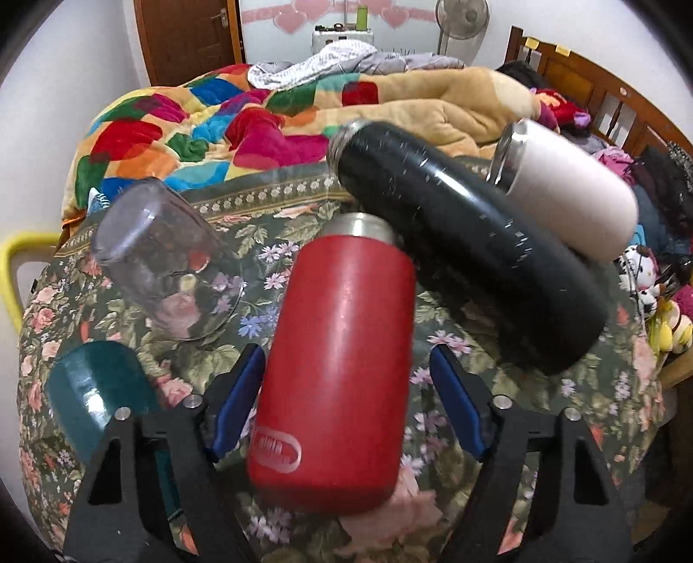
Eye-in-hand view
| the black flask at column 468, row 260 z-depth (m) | 0.128 |
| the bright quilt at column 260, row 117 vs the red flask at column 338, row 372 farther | bright quilt |
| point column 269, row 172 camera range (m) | 0.338 |
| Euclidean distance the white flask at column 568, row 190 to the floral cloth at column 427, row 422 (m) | 0.181 |
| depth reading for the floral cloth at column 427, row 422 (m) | 0.122 |
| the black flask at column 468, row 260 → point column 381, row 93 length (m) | 0.537 |
